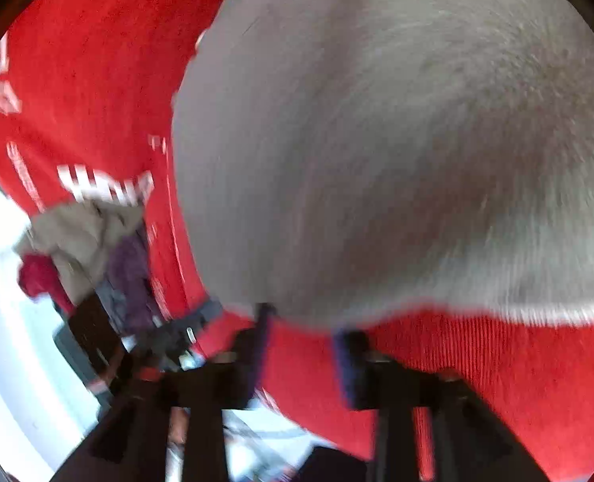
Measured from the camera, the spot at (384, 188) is 11.0 centimeters away.
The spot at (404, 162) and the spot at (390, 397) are 9.5 centimeters apart.
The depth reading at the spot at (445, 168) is 8.7 centimeters.
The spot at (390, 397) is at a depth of 6.0 centimeters.
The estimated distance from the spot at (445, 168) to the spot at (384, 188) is 3.2 centimeters.
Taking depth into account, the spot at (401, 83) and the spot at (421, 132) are 2.6 centimeters apart.
